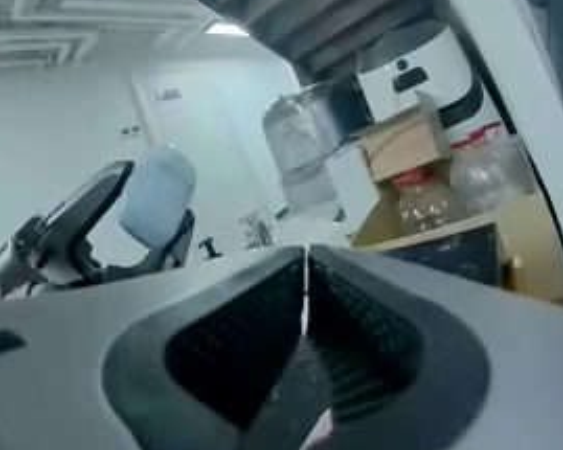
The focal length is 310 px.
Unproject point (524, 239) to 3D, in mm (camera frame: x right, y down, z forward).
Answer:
(555, 76, 652)

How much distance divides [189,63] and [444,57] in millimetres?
3064

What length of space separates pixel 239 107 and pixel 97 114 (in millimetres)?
1773

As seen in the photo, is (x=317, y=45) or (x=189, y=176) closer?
(x=189, y=176)

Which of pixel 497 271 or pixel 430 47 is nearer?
pixel 497 271

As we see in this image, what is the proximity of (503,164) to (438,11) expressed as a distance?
169.8 cm

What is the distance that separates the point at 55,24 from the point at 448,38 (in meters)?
2.787

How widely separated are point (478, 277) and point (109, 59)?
10.969ft

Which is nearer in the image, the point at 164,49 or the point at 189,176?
the point at 189,176

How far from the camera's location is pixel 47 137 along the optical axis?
2206 mm

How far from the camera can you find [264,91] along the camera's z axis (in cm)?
419.2

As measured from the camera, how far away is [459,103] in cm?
114.0

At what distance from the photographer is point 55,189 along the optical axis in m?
2.242

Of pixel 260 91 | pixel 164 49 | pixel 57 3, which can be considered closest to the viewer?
pixel 57 3

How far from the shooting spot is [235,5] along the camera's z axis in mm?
1872

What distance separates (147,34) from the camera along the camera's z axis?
284.6 centimetres

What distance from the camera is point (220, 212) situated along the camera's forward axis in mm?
3345

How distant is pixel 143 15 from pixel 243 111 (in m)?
1.833

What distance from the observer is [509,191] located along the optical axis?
2.898 feet

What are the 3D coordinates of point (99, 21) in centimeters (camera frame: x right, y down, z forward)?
(-156.0, -150.1, 204.0)

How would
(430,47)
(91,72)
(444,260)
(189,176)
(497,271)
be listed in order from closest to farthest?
(189,176) < (497,271) < (444,260) < (430,47) < (91,72)

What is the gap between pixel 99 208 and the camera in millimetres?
223

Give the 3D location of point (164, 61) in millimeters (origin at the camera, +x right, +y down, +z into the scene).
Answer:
(-1342, -1683, 3055)
